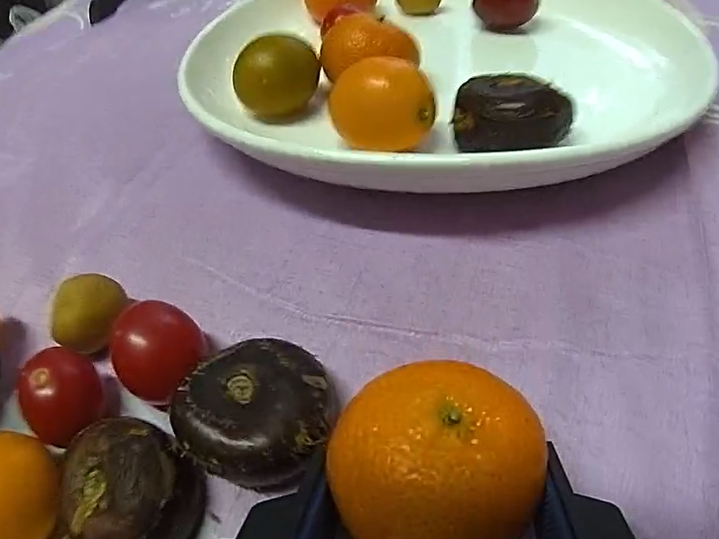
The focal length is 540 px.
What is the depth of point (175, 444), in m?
0.120
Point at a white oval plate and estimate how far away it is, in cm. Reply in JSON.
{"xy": [638, 68], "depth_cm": 23.4}
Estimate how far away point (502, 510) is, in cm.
9.6
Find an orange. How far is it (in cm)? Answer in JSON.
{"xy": [436, 456], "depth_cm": 9.5}
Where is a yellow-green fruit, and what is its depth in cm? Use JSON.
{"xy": [85, 311], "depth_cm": 14.0}
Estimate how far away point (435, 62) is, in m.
0.250
